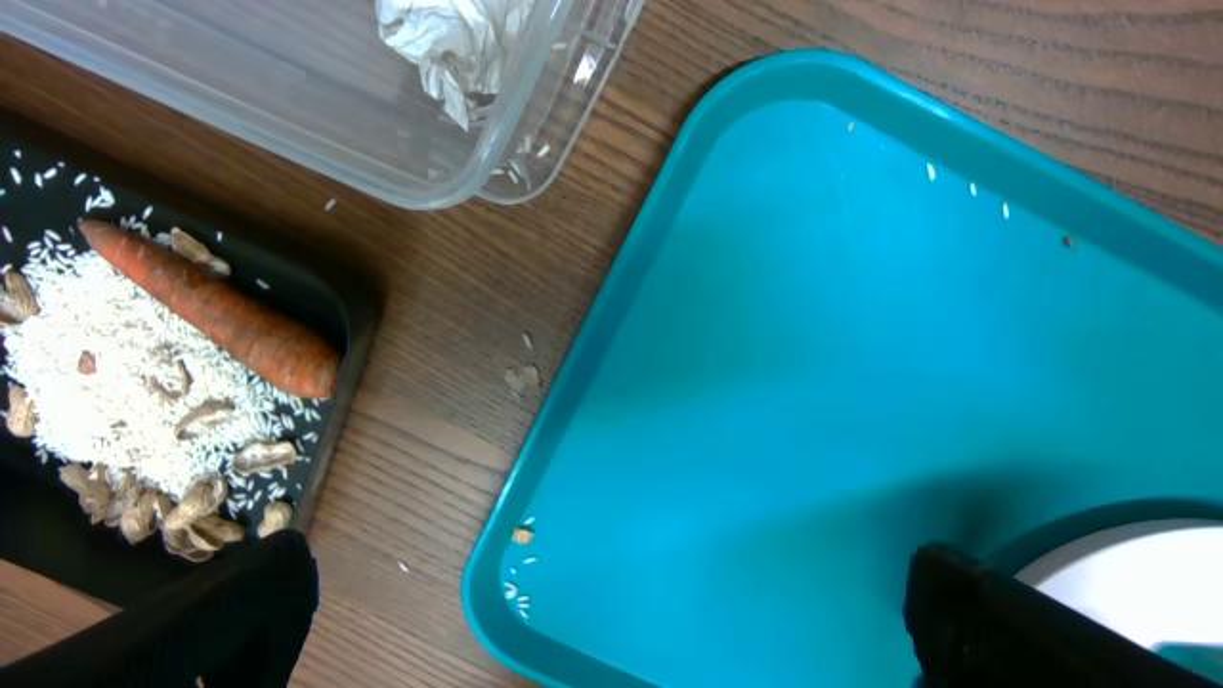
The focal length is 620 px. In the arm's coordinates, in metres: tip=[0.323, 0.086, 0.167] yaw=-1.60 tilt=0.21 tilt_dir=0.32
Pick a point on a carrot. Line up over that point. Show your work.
Carrot: at (264, 341)
Where the gripper would land: (643, 320)
Offset right in the picture ≈ -0.152 m
Offset up in the picture ≈ -0.006 m
Picture right, in the arm's axes = (cos(yaw), sin(yaw)) = (cos(-1.60), sin(-1.60)) = (-0.029, -1.000)
Picture up, in the arm's axes = (-sin(yaw), cos(yaw)) = (1.000, -0.029)
Move = offset right × picture right + offset up × picture up = -0.152 × (-0.029, -1.000) + (-0.006) × (1.000, -0.029) = (-0.002, 0.152) m
Target = tip + move = (0.323, 0.086) + (-0.002, 0.152) = (0.321, 0.238) m
Length of the move = √((-0.002)² + 0.152²) = 0.152 m
Lined up before the move (within 0.02 m)? 0.152 ≥ 0.02, so no
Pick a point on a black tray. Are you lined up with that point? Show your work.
Black tray: at (79, 553)
Where the gripper would land: (643, 320)
Offset right in the picture ≈ -0.277 m
Offset up in the picture ≈ -0.122 m
Picture right, in the arm's axes = (cos(yaw), sin(yaw)) = (cos(-1.60), sin(-1.60)) = (-0.029, -1.000)
Picture up, in the arm's axes = (-sin(yaw), cos(yaw)) = (1.000, -0.029)
Move = offset right × picture right + offset up × picture up = -0.277 × (-0.029, -1.000) + (-0.122) × (1.000, -0.029) = (-0.114, 0.281) m
Target = tip + move = (0.323, 0.086) + (-0.114, 0.281) = (0.209, 0.367) m
Length of the move = √((-0.114)² + 0.281²) = 0.303 m
Lined up (within 0.02 m)? 0.303 ≥ 0.02, so no
